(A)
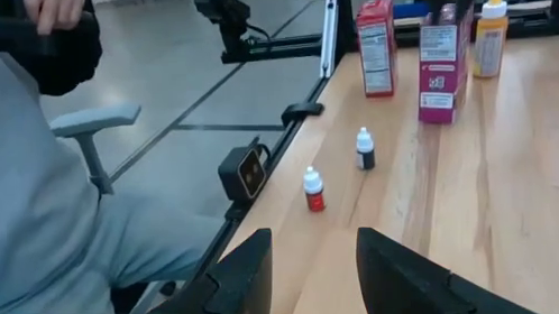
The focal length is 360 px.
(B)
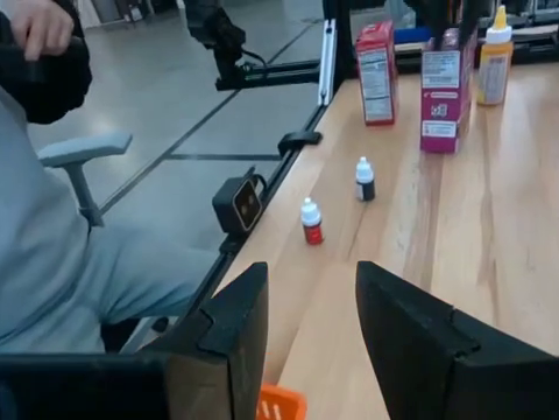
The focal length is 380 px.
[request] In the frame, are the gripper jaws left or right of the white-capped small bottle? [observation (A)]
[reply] Left
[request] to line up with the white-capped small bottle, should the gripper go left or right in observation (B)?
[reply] Right
